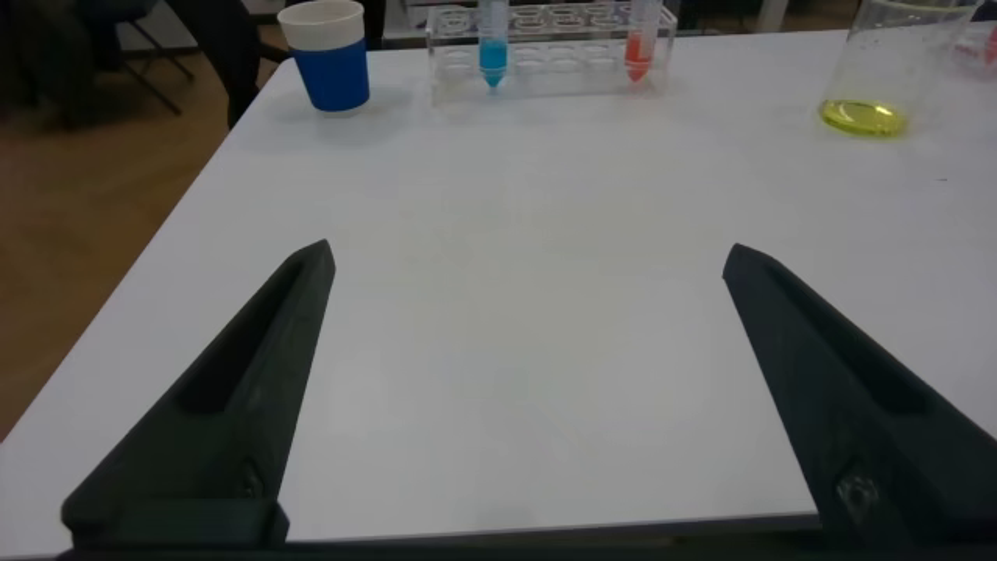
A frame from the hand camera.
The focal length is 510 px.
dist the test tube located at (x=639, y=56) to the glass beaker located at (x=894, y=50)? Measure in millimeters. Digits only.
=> 205
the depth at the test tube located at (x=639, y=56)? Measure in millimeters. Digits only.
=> 498
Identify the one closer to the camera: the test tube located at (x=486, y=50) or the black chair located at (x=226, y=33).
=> test tube
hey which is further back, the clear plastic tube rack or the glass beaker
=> clear plastic tube rack
